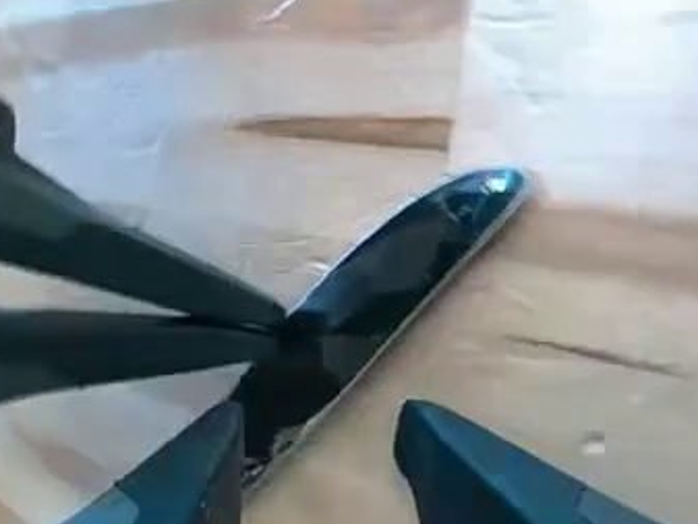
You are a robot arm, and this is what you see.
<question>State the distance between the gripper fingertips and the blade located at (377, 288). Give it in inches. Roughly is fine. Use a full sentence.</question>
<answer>The gap from the gripper tips to the blade located at (377, 288) is around 1 in.</answer>
